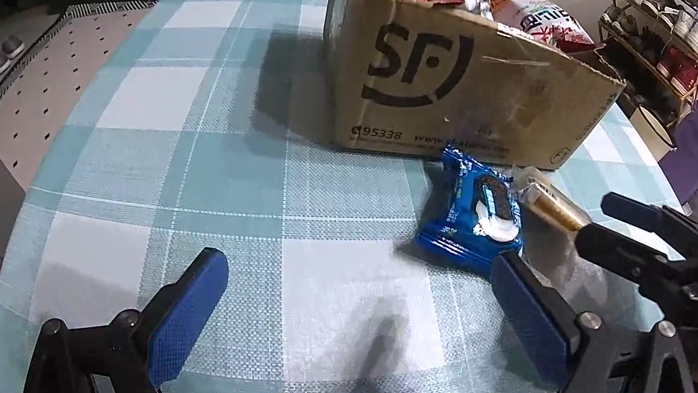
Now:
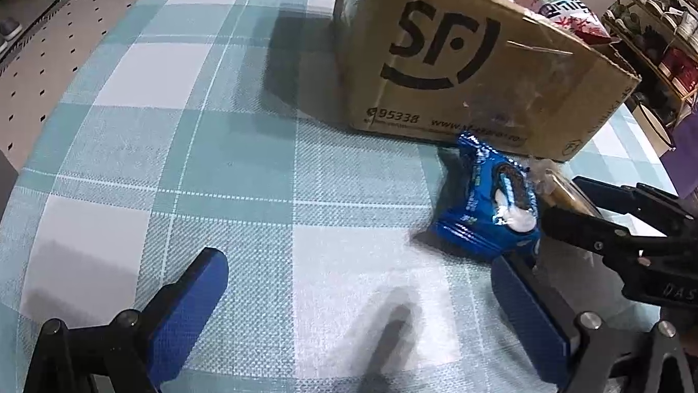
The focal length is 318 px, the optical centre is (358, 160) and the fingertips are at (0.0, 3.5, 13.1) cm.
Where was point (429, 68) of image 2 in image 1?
[407, 86]
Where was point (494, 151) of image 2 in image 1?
[478, 163]
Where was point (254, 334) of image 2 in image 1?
[245, 340]
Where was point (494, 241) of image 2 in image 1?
[475, 251]
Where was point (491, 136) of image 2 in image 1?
[476, 148]
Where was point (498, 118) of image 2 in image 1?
[480, 131]
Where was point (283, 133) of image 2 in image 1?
[274, 152]
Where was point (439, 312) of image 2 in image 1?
[423, 320]
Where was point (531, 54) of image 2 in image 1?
[508, 67]
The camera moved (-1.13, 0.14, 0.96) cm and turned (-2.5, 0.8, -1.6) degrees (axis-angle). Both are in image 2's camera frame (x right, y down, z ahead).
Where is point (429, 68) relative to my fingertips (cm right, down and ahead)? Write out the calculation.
Match in image 1: (407, 86)
Lens distortion: small
Corrected for the turn = (407, 86) rotated by (2.5, -0.8, 1.6) degrees = (405, 73)
Disparity in x = 405 - 429 = -24 px
Pixels from centre = 405 - 358 = 47 px
Depth = (focal length * move right - pixels from centre * move ahead) / disparity = (318 * (-1.13) - 47 * 0.96) / (-24) = (-359.34 - 45.12) / (-24) = -404.46 / (-24) = 16.9 cm
Right of the camera ~ 3.9 cm
Down from the camera ~ -5.1 cm
Offset = (right, down, depth) - fingertips = (3.9, -5.1, 16.9) - (0.0, 3.5, 13.1) = (3.9, -8.6, 3.8) cm
If I closed now, would that point be between the fingertips? no
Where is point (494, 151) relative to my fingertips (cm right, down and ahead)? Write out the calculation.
Match in image 1: (478, 163)
Lens distortion: too large to triangulate
Depth ~ 19.5 cm
Right of the camera ~ 8.9 cm
Down from the camera ~ -0.6 cm
Offset = (right, down, depth) - fingertips = (8.9, -0.6, 19.5) - (0.0, 3.5, 13.1) = (8.9, -4.1, 6.4) cm
If I closed now, would that point be between the fingertips? no
